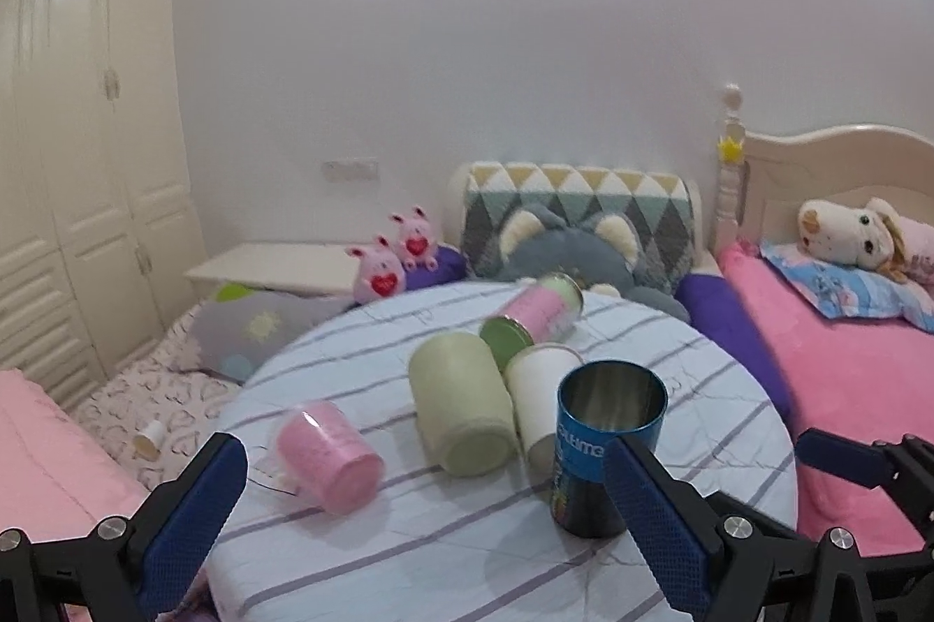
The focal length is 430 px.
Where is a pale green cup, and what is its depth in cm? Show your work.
Position in the image: (464, 405)
Edge pixels: (416, 411), (509, 395)
Span in pixels = sqrt((509 - 416)^2 + (411 - 395)^2) = 94 px
Real span ≈ 7.2 cm
Distance = focal length * real span / span in pixels = 430 * 7.2 / 94 = 32.9 cm
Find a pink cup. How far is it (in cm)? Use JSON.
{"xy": [320, 446], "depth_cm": 27.7}
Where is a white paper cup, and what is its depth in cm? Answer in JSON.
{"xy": [534, 374], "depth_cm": 32.8}
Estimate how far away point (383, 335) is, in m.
0.513
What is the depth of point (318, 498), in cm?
26.4
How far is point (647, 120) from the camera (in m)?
1.049
